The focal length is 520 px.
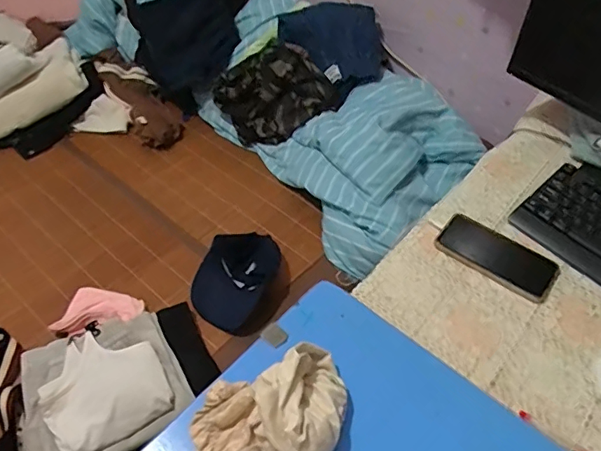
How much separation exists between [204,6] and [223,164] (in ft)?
1.421

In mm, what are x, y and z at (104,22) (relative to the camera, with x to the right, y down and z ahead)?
(-577, -598, 1521)

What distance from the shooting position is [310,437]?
501mm

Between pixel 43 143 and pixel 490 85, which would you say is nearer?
pixel 490 85

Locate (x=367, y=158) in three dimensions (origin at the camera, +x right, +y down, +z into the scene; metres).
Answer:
(0.147, -0.147, 1.130)

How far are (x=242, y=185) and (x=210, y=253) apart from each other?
0.299 meters

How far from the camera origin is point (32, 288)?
108.5cm

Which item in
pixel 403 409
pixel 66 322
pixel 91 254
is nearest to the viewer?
pixel 403 409

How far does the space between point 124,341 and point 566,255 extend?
0.746m

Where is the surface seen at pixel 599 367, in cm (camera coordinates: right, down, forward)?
(36.5, 17.3, 62.8)

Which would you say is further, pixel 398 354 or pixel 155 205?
pixel 155 205

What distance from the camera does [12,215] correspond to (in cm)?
119.8

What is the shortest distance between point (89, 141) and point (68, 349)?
700mm

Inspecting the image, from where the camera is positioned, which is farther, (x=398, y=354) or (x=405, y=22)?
(x=405, y=22)

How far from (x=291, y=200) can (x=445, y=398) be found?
2.418ft

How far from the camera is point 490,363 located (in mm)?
643

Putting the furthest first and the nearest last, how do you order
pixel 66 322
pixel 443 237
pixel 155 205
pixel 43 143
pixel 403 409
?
pixel 43 143, pixel 155 205, pixel 66 322, pixel 443 237, pixel 403 409

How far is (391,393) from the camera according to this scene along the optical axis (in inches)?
24.00

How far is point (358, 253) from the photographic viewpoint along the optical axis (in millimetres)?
1120

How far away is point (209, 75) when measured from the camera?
1.487 meters

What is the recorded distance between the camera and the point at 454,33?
132.6 cm

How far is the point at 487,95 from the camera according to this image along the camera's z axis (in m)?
1.310

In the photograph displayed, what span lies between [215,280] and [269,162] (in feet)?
1.309
